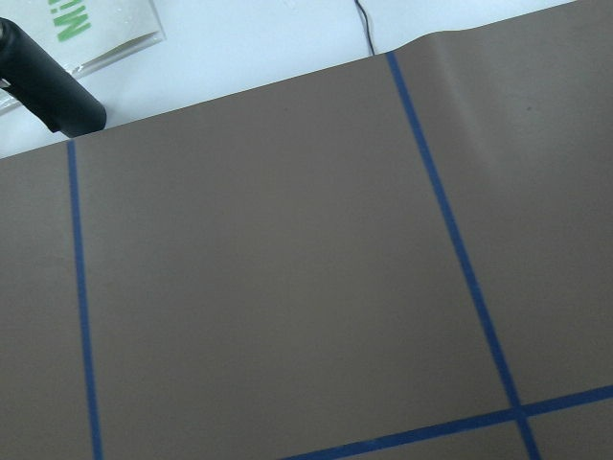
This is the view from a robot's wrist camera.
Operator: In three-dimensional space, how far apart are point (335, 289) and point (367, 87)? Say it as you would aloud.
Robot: twenty-three centimetres
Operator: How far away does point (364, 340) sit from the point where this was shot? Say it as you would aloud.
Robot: forty-three centimetres
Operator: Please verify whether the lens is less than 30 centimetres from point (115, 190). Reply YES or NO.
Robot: NO
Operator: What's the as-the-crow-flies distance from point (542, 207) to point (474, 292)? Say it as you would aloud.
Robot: eleven centimetres
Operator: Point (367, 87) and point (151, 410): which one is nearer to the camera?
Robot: point (151, 410)
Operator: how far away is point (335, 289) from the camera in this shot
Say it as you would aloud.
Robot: forty-five centimetres
